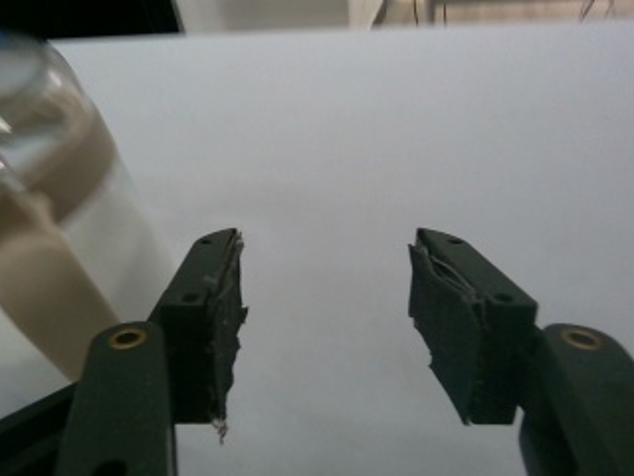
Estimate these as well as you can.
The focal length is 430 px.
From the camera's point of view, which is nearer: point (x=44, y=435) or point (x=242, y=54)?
point (x=44, y=435)
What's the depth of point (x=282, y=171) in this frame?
approximately 0.250 m
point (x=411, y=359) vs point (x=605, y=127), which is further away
point (x=605, y=127)
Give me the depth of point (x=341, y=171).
approximately 0.243 m
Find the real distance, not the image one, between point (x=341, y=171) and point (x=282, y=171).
approximately 0.035 m
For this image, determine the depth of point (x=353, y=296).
approximately 0.180 m
